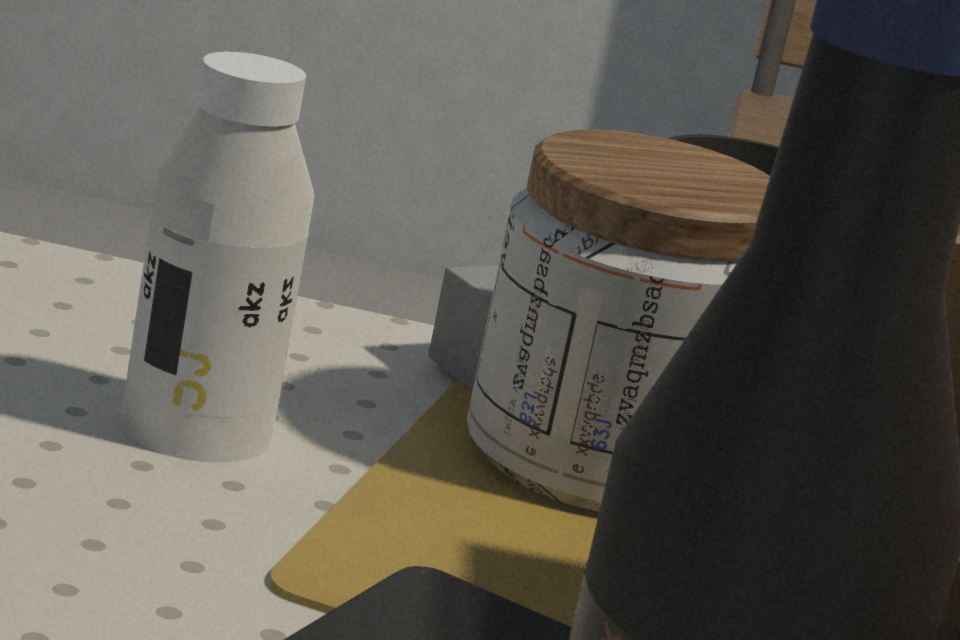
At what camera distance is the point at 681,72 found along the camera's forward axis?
316.2 cm

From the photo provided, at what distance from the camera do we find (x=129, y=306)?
0.770 metres

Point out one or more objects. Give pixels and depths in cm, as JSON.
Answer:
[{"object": "bottle", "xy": [222, 267], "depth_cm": 64.3}]

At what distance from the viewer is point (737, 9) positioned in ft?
10.243

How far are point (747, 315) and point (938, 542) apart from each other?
0.156 feet

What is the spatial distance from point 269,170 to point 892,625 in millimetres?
326

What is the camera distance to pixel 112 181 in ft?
10.970

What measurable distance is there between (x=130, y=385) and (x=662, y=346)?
16.0 cm

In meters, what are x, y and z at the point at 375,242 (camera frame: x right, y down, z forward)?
(-0.155, -0.115, 3.312)

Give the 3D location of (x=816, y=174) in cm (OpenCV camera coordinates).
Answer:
(5.2, -2.2, 34.3)

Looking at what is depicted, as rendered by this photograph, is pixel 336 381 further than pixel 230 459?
Yes

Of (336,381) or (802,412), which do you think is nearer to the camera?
(802,412)

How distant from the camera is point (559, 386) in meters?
0.665

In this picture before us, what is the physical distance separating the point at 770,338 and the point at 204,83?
325 mm

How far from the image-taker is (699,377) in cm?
35.6

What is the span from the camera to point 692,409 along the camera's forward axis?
0.355m

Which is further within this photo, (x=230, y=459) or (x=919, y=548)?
(x=230, y=459)

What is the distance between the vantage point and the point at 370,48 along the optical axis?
3.219 meters
